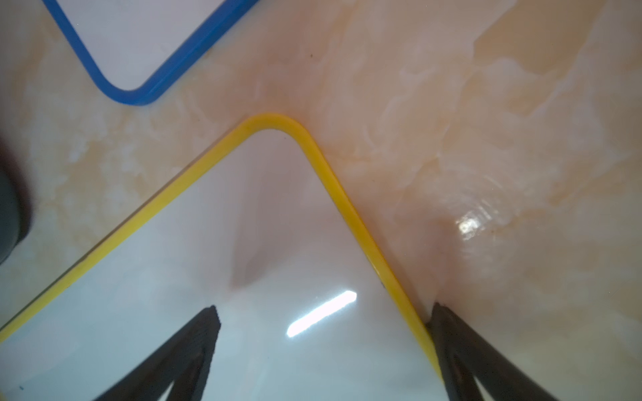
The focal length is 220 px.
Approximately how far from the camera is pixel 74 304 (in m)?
0.138

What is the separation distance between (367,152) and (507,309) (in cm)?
8.7

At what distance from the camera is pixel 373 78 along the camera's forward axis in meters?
0.088

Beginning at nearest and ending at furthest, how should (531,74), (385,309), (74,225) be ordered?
(531,74), (385,309), (74,225)

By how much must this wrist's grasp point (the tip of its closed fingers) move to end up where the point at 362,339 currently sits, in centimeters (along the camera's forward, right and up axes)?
(1.3, 2.0, -1.3)

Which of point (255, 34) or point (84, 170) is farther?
point (84, 170)

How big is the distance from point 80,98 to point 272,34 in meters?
0.102

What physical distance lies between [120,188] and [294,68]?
0.349 feet

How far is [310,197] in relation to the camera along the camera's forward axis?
101 mm

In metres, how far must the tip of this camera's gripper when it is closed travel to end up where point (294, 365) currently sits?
0.042

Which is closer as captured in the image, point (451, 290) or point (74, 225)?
point (451, 290)

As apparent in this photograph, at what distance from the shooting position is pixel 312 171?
0.320 feet

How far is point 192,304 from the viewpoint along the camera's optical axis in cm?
12.3

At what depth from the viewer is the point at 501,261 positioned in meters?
0.093

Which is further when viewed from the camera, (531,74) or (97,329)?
(97,329)

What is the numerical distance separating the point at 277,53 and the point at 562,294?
0.487ft

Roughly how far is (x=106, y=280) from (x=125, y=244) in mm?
29

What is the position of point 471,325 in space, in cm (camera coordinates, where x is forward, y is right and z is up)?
(9.9, 6.6, -5.3)

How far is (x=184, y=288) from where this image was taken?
0.399 feet

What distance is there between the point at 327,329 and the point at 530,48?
0.132m

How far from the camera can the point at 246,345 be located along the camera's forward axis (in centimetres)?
12.1

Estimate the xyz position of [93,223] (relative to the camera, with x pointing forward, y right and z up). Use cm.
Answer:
(12.4, -12.6, -1.4)

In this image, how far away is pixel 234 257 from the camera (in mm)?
112

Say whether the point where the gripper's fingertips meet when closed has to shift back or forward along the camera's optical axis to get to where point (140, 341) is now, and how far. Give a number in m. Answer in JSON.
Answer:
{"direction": "forward", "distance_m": 0.039}

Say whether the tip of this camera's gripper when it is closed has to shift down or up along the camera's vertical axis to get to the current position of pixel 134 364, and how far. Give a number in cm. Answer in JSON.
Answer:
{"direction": "down", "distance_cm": 4.6}

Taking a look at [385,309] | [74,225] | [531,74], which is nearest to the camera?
[531,74]

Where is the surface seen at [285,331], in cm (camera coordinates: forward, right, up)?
(11.5, -1.8, -6.5)
